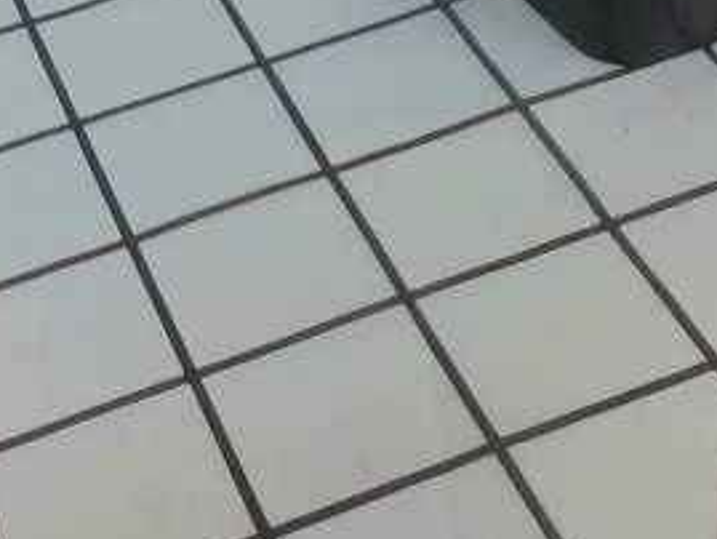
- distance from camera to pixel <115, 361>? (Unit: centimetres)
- 33.2 cm
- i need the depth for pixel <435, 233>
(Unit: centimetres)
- 35.2 cm
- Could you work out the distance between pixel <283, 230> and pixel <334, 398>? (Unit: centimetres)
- 4.5 cm
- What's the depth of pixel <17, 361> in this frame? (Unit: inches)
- 13.1 in
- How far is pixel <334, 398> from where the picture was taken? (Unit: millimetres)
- 325 mm
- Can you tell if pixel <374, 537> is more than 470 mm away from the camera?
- no
